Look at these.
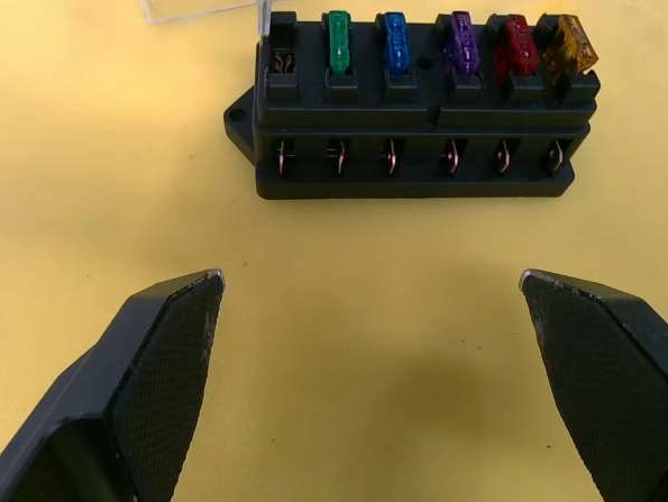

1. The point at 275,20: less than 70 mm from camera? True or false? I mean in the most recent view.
false
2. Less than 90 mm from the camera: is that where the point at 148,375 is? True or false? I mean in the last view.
true
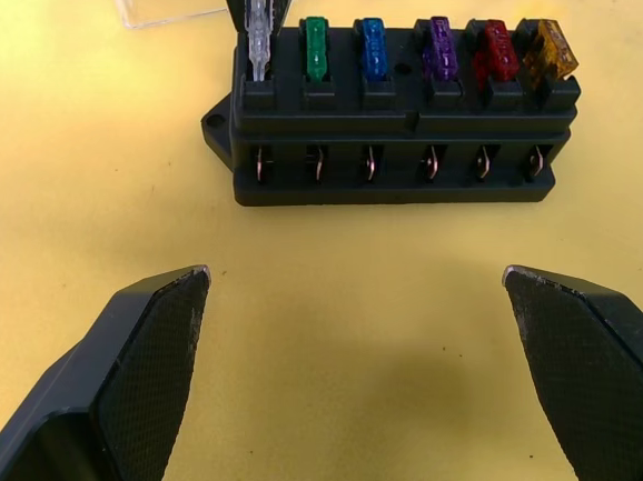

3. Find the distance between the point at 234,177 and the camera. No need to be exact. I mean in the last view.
~126 mm
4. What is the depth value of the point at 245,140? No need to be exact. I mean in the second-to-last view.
~132 mm
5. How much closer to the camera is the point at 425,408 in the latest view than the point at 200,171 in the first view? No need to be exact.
30 mm
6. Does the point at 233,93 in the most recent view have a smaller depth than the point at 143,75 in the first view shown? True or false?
true
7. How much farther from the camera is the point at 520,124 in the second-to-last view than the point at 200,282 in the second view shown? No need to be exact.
26 mm
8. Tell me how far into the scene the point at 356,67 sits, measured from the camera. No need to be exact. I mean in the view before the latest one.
~120 mm
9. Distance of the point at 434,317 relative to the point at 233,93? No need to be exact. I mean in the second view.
~81 mm
